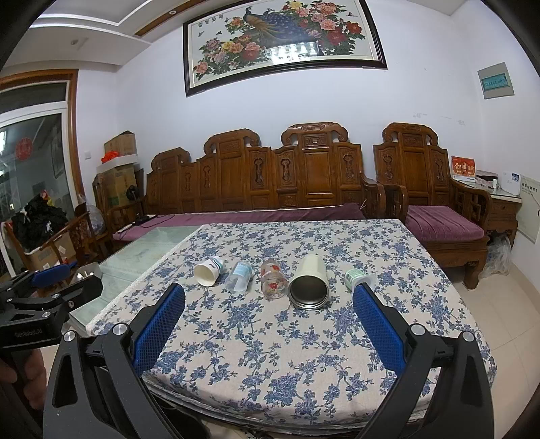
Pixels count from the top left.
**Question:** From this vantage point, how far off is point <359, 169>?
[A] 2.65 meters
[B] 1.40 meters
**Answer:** B

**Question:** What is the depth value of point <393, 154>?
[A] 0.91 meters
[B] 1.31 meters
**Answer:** B

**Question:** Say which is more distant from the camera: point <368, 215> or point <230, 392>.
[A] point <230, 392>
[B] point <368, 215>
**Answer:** B

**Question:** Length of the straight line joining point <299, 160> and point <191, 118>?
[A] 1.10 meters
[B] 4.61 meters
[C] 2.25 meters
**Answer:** A

